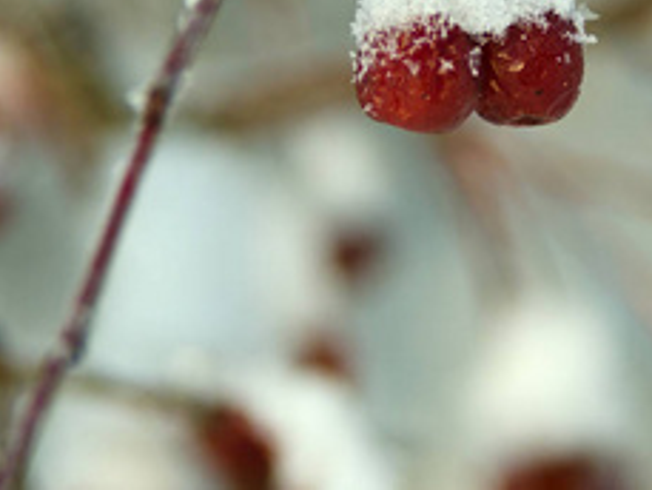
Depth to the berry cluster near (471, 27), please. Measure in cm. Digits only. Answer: 17.0
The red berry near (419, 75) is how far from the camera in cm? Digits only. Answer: 16.4
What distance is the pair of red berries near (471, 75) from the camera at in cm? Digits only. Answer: 16.9
